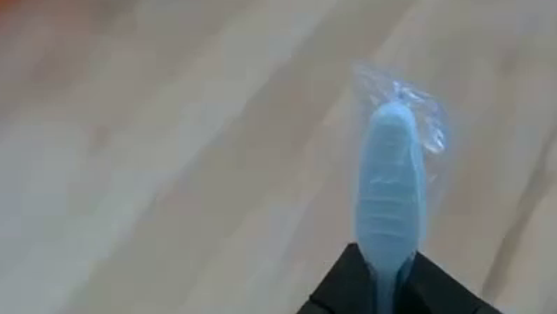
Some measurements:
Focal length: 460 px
Question: From the camera, how far is the spot at (194, 34)?
Answer: Along the camera's viewing axis, the spot at (194, 34) is 32.5 centimetres out.

Question: Give me the range from the camera to the spot at (92, 285).
Answer: The spot at (92, 285) is at a depth of 24.5 centimetres.

Question: Could you estimate how far the light-blue toothbrush at (388, 190) is from the camera?
Answer: The distance between the lens and the light-blue toothbrush at (388, 190) is 9.0 centimetres.

Question: Looking at this photo, what's the depth of the wrapped length at (387, 227)?
Answer: The z-distance from the camera to the wrapped length at (387, 227) is 8.8 centimetres.

